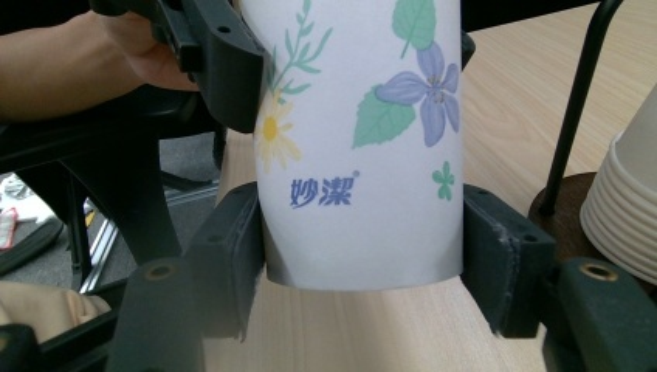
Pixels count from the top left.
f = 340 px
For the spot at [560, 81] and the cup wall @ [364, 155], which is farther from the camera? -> I think the spot at [560, 81].
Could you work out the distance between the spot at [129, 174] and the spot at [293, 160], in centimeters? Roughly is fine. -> Close to 40 centimeters.
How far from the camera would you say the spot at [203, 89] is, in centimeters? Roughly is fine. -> Roughly 9 centimeters from the viewpoint.
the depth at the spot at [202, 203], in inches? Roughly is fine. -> 55 inches, roughly.
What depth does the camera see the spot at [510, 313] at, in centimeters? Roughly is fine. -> Close to 7 centimeters.
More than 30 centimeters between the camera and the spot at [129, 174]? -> Yes.
